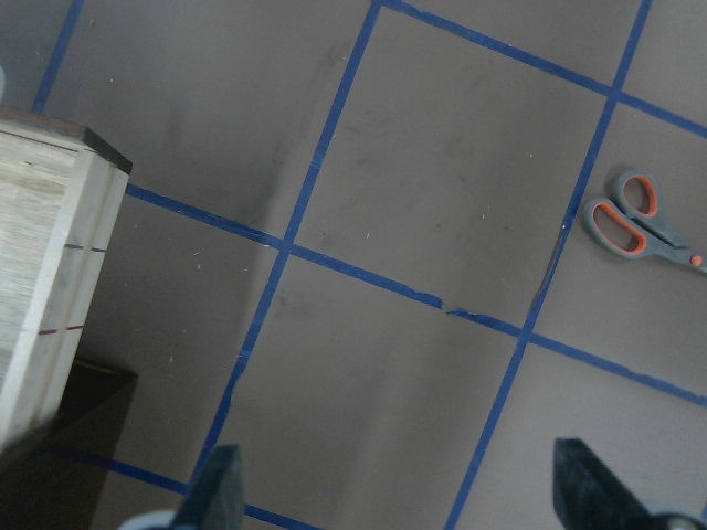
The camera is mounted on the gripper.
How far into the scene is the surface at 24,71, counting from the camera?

About 17.4 in.

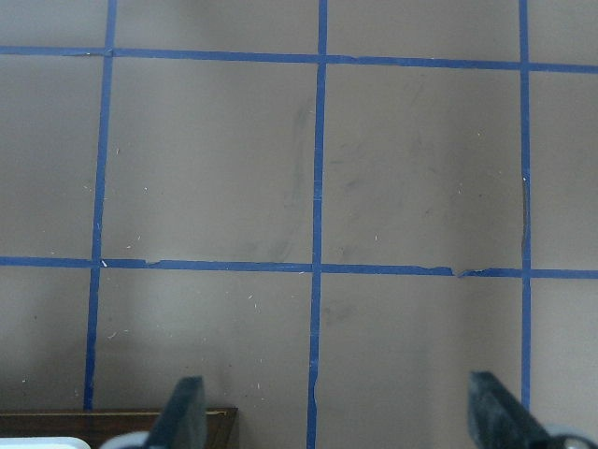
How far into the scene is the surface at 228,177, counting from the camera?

About 19.1 in.

